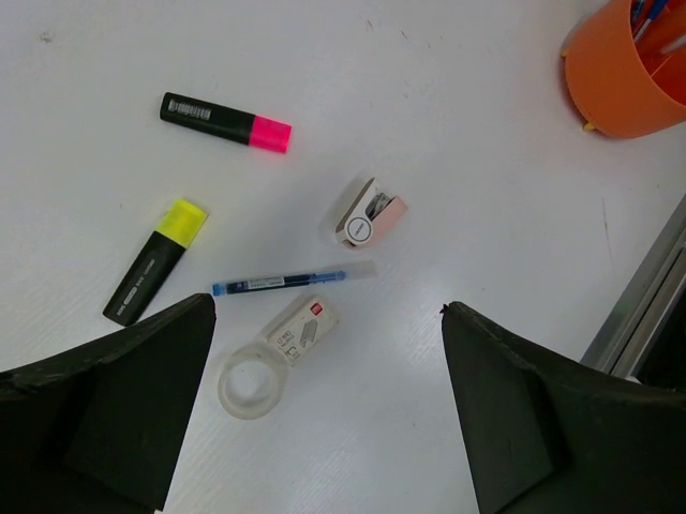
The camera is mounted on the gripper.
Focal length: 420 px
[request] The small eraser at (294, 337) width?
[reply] About 3.1 cm across.
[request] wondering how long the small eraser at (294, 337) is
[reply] It's 5.3 cm long.
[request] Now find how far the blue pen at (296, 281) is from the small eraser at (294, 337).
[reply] Just about 4.7 cm.
